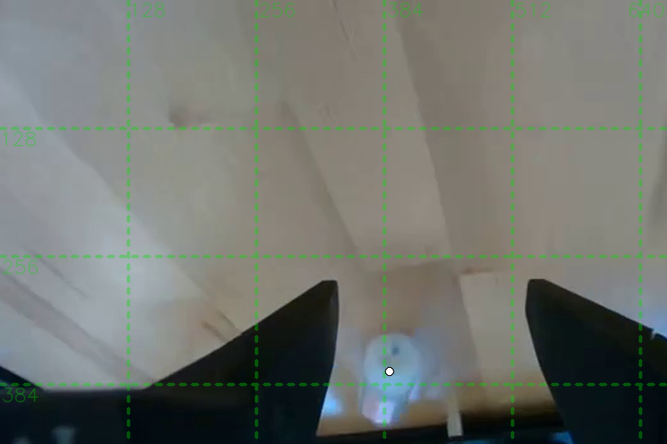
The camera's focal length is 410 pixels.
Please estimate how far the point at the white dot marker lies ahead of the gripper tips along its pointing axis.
~139 mm.
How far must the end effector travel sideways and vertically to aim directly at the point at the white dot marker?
14 mm left, 141 mm down.
